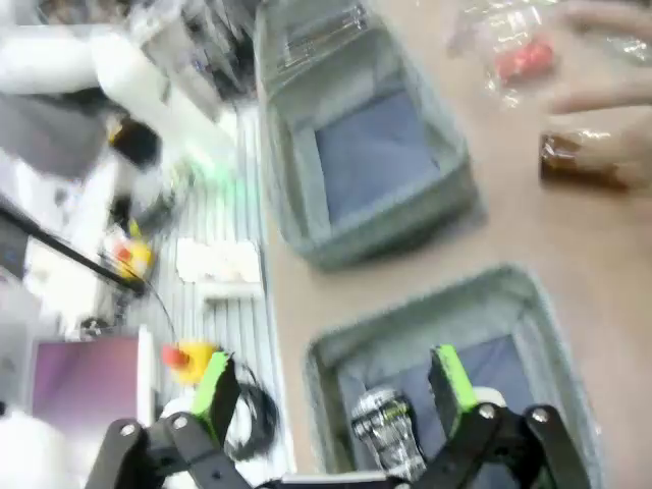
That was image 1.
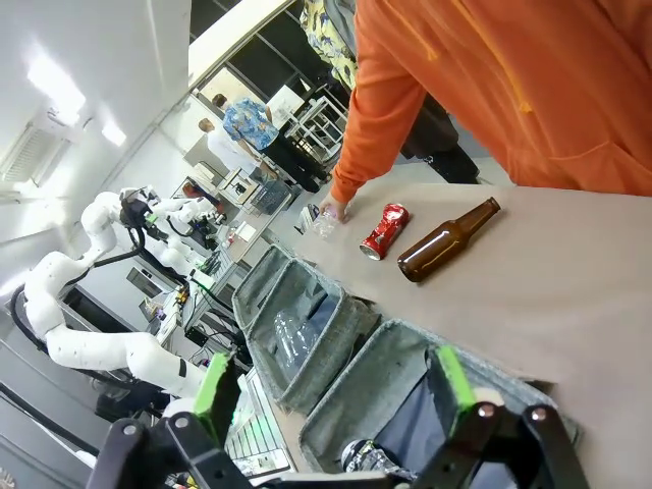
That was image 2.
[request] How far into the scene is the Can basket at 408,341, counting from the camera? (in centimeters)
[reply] 47.8 cm
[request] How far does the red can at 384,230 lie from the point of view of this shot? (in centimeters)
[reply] 75.7 cm
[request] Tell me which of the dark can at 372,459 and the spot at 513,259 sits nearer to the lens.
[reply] The dark can at 372,459
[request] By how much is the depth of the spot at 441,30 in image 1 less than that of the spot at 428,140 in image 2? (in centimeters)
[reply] 98.8 cm
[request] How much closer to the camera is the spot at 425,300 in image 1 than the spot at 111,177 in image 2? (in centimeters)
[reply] 457.9 cm
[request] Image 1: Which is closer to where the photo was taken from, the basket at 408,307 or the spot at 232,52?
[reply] The basket at 408,307
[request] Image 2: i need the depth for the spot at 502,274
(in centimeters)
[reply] 48.0 cm
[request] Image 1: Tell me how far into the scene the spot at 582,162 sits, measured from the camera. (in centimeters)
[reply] 31.9 cm
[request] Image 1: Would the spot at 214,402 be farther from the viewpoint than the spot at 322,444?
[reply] No
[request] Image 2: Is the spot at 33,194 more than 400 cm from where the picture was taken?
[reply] No
